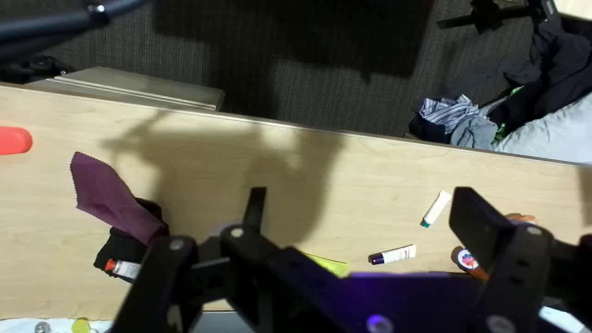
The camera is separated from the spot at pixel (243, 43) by 117.3 centimetres.
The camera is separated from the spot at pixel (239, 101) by 125.2 centimetres.
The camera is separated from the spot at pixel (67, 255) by 53.2 centimetres.
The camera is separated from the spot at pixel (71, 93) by 45.2 centimetres.
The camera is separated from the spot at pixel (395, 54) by 125.7 centimetres.
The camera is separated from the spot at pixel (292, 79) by 124.4 centimetres.
